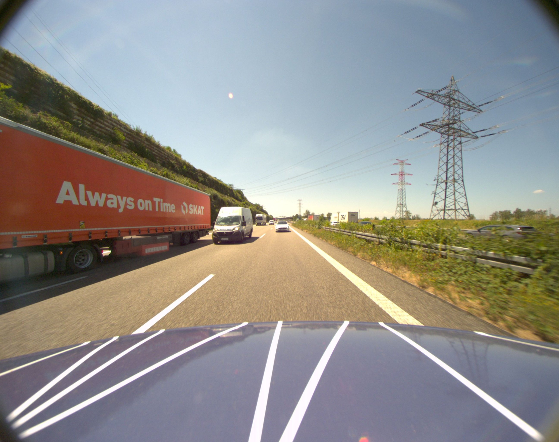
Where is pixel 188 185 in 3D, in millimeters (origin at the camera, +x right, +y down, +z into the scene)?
(-16970, -6936, 36123)

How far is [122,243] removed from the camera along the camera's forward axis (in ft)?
26.3

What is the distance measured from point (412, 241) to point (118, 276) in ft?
32.5

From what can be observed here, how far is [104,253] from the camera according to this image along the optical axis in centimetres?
708

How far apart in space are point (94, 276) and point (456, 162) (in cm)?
6815

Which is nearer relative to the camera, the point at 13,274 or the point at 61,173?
the point at 13,274

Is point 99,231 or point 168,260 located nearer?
point 99,231

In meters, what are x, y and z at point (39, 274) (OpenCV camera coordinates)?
(-6.35, 1.34, 5.17)

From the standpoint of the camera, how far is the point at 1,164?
14.7 ft

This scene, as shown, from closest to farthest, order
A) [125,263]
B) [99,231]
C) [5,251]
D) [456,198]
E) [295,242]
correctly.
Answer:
[5,251], [99,231], [125,263], [295,242], [456,198]

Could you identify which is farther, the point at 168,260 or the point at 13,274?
the point at 168,260

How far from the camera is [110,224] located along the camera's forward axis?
7302mm

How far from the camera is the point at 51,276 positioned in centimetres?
551

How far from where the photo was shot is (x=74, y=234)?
6008 mm

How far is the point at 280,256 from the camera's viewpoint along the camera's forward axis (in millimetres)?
8963

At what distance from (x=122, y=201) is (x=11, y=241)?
353cm

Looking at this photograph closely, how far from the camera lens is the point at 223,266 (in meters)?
7.32

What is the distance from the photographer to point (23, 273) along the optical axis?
16.1 ft

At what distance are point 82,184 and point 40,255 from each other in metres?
2.39

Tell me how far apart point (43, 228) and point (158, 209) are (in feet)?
16.6

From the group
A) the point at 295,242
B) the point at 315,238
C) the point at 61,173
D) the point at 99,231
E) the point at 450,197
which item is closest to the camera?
the point at 61,173

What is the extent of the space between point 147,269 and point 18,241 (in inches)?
124

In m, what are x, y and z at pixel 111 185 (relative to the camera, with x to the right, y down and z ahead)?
(-6.36, -1.42, 7.37)
